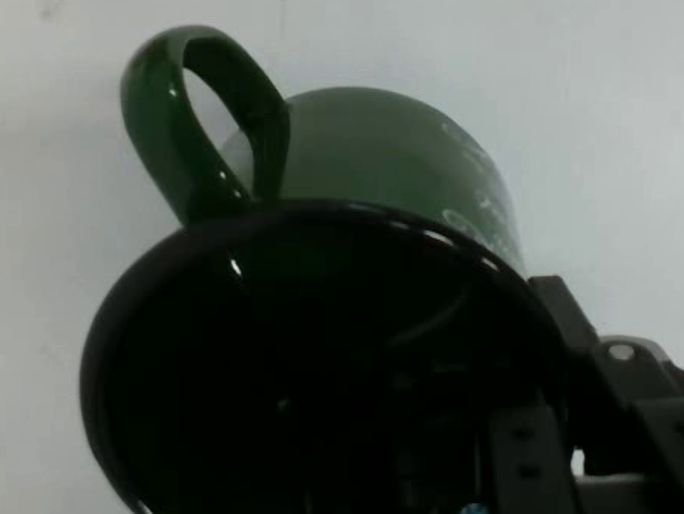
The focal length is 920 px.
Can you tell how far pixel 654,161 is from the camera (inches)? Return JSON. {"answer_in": 11.1}
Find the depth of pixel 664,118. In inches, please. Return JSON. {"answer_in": 11.0}
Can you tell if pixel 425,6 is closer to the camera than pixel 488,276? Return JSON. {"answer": false}
